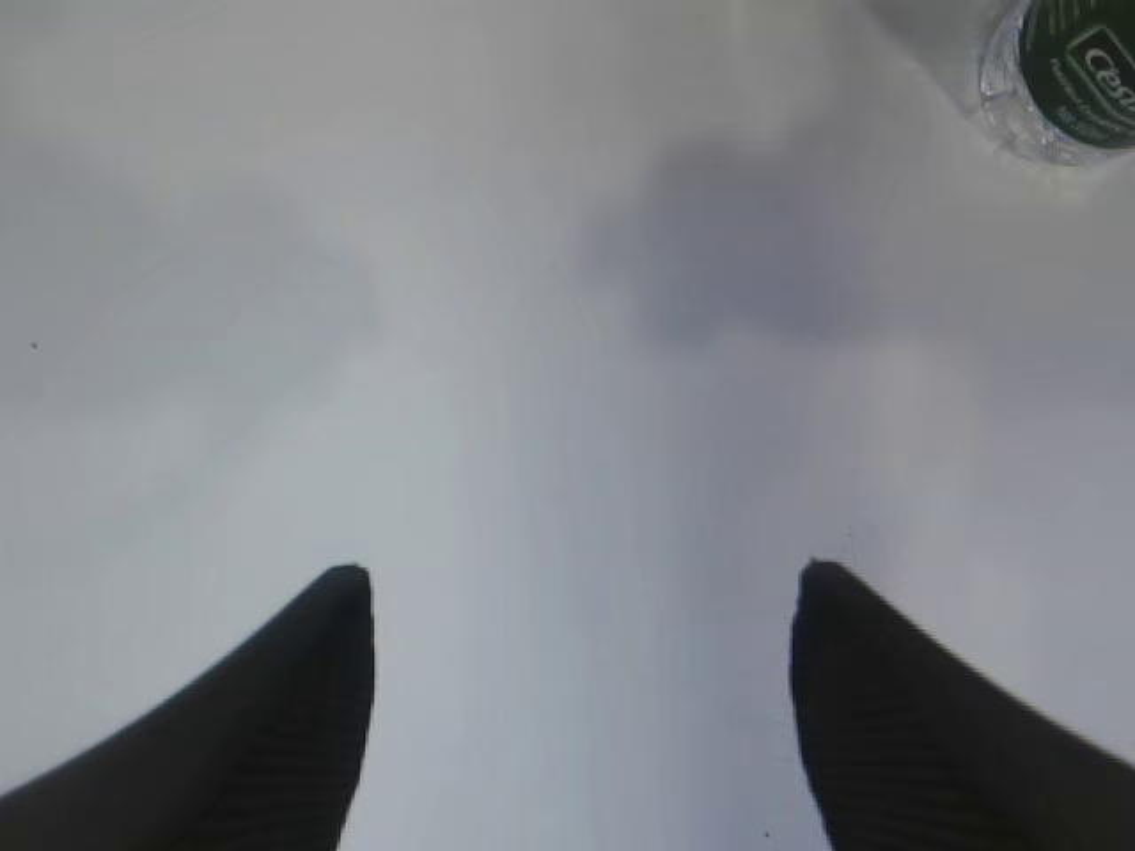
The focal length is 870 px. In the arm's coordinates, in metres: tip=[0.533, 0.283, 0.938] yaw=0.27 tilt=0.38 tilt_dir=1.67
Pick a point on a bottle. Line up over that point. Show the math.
Bottle: at (1057, 66)
Going straight down, the gripper lands at: (542, 498)
Offset right in the image: about 0.143 m
Offset up in the image: about 0.127 m
Image right, in the arm's axes = (cos(yaw), sin(yaw)) = (cos(0.27), sin(0.27)) = (0.964, 0.267)
Image up, in the arm's axes = (-sin(yaw), cos(yaw)) = (-0.267, 0.964)
Move = offset right * image right + offset up * image up = 0.143 * (0.964, 0.267) + 0.127 * (-0.267, 0.964) = (0.104, 0.161) m
Target = tip + move = (0.533, 0.283) + (0.104, 0.161) = (0.637, 0.444) m
Distance to move = sqrt(0.104^2 + 0.161^2) = 0.192 m
Already lined up (within 0.02 m)? 0.192 >= 0.02, so no
